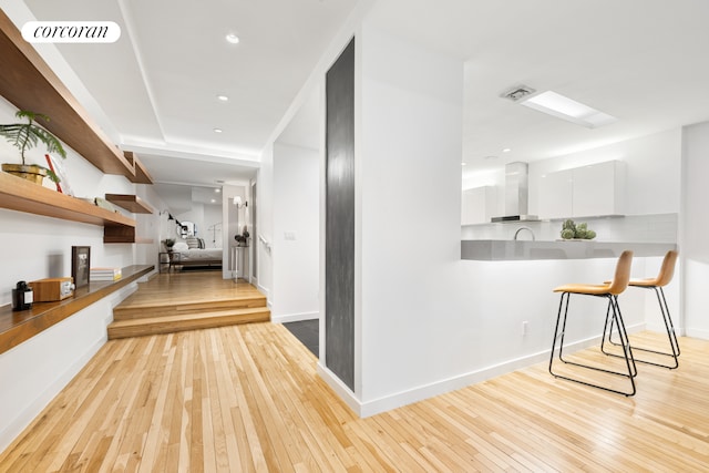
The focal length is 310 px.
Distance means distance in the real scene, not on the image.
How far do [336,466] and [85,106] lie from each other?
12.8 ft

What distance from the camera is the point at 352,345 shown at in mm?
2100

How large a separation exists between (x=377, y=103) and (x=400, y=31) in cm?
51

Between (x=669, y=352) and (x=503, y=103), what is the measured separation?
315 cm

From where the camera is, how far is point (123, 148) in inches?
177

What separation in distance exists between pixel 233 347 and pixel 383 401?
1.96 m

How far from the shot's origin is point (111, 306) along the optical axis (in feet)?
12.4

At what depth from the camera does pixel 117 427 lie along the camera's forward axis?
6.06ft

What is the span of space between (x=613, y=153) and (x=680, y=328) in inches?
95.1

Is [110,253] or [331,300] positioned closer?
[331,300]

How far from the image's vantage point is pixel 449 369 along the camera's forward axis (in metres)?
2.29

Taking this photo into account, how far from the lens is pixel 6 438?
1.65 m

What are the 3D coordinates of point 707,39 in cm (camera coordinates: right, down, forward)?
(253, -141, 219)

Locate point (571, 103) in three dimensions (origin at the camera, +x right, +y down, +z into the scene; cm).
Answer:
(249, -153, 351)

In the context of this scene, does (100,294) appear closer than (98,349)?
Yes

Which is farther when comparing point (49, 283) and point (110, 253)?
point (110, 253)

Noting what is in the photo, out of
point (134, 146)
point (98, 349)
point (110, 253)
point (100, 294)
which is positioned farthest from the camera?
point (134, 146)

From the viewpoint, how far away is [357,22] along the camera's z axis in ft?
6.63

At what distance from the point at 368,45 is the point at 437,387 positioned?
2.40 m

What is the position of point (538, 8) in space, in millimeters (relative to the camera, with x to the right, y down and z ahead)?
(1152, -1425, 1906)

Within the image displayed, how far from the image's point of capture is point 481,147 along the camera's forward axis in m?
4.74

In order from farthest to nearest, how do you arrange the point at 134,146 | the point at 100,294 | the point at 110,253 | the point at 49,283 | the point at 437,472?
1. the point at 134,146
2. the point at 110,253
3. the point at 100,294
4. the point at 49,283
5. the point at 437,472

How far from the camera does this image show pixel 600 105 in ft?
10.7
